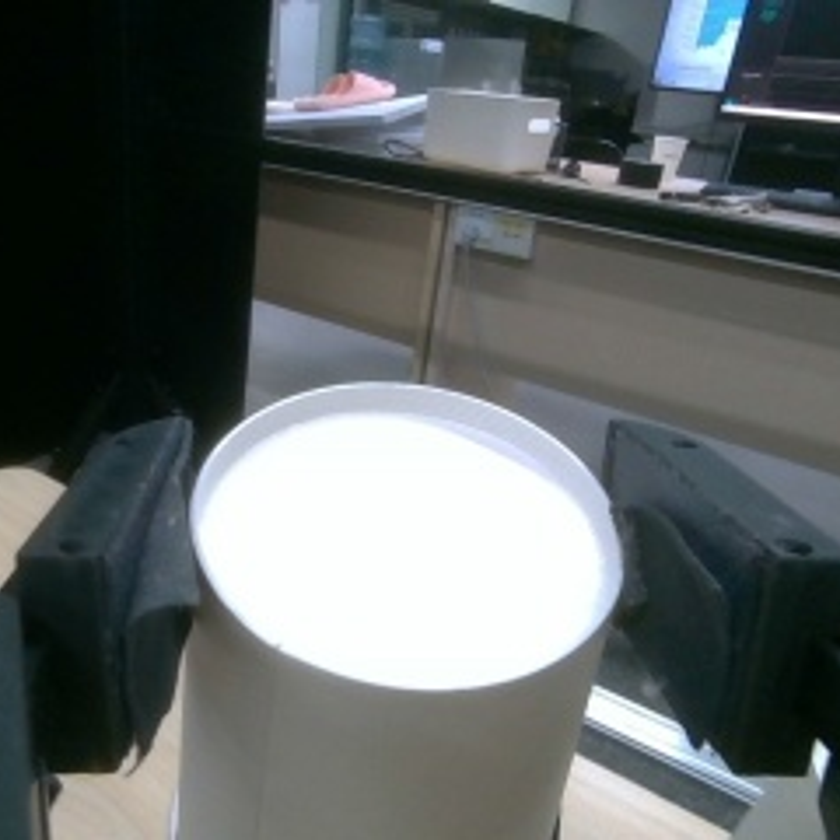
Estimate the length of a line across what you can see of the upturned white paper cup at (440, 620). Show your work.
True size ≈ 4.3 cm
Edge pixels: (204, 605), (602, 631)
Size in the image = √((602 − 204)² + (631 − 605)²) = 399 px
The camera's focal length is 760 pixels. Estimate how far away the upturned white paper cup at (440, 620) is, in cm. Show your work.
Depth = focal length × true size / size in the image = 760 × 4.3 / 399 = 8.2 cm
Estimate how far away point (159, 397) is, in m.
1.504
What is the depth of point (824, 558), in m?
0.068
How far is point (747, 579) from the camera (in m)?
0.071
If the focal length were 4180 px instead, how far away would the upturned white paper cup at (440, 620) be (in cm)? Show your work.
Depth = focal length × true size / size in the image = 4180 × 4.3 / 399 = 45.0 cm
